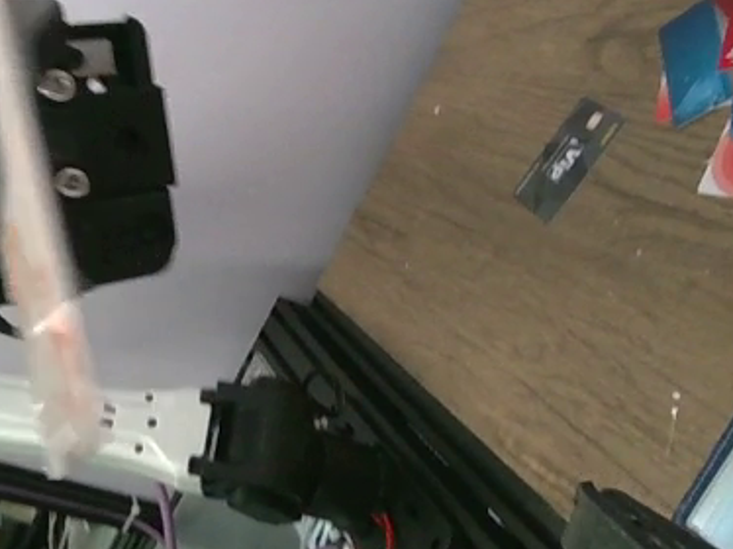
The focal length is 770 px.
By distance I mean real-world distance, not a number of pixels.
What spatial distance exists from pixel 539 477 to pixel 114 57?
373 mm

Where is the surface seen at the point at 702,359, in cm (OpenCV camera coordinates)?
(17.1, 4.4, 41.8)

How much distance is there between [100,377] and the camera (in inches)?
31.38

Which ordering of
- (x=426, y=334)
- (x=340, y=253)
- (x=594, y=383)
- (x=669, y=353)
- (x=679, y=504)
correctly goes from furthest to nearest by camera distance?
(x=340, y=253) → (x=426, y=334) → (x=594, y=383) → (x=669, y=353) → (x=679, y=504)

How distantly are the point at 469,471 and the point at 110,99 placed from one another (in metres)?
0.412

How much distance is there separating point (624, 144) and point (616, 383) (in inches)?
6.30

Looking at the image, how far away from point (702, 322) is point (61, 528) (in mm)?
1077

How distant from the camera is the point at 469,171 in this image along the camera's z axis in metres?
0.641

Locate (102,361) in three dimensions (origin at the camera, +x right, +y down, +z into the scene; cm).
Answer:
(-28.1, 9.3, 79.1)

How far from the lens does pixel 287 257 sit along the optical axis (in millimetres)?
838

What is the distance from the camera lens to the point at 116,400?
1.603 ft

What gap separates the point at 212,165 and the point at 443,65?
0.816 feet

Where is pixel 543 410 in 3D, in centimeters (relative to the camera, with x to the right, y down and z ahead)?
(10.7, 8.3, 49.0)

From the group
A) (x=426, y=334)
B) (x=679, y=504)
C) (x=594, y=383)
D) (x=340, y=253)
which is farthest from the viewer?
(x=340, y=253)

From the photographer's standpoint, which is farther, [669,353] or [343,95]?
[343,95]

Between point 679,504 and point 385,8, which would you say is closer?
point 679,504

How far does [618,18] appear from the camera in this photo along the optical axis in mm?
563

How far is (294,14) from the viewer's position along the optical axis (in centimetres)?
75.8

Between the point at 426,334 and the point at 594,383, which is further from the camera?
the point at 426,334

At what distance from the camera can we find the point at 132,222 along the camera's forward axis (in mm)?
182

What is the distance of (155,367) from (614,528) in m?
0.779

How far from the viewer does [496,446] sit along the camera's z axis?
510mm

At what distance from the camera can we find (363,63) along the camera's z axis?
804 mm
